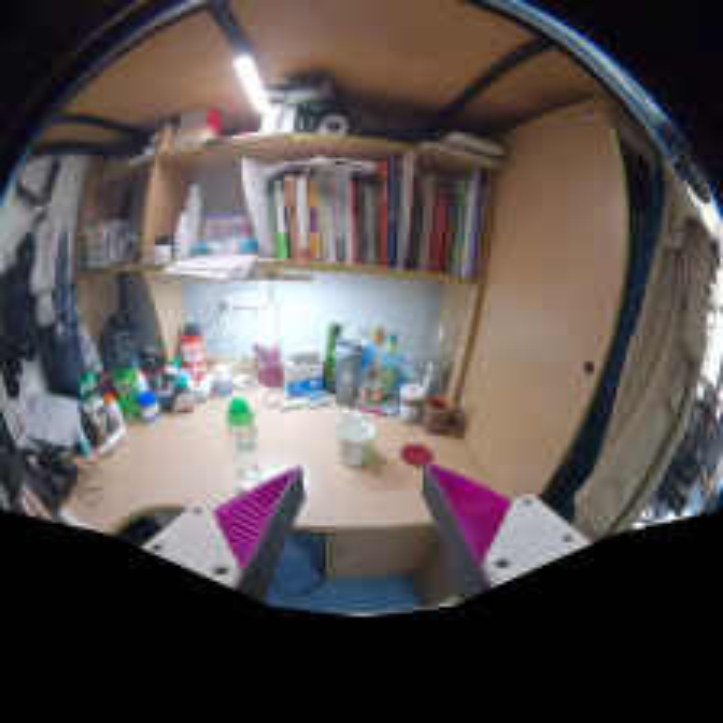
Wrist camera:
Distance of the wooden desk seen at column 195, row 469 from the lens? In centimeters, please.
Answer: ~56.9 cm
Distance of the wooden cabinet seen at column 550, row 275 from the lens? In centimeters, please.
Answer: ~46.2 cm
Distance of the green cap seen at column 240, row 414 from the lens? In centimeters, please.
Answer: ~49.0 cm
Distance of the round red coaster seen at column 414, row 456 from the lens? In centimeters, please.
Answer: ~73.8 cm
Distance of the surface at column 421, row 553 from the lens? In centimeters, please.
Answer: ~90.2 cm
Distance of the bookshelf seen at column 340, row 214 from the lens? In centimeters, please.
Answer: ~67.2 cm
